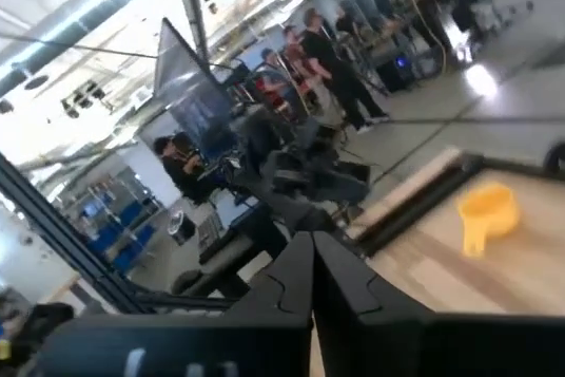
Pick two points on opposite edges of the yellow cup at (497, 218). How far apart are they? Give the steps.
True size ≈ 8.4 cm
Opposite edges: (464, 223), (519, 215)
Apparent size = √((519 − 464)² + (223 − 215)²) = 56 px
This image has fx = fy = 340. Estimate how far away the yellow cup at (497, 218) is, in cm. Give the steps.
Depth = focal length × true size ÷ apparent size = 340 × 8.4 ÷ 56 = 51.0 cm
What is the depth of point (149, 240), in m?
4.465
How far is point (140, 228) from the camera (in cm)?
443.3
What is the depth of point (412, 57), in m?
4.729
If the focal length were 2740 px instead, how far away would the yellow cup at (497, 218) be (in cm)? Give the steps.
Depth = focal length × true size ÷ apparent size = 2740 × 8.4 ÷ 56 = 411.0 cm
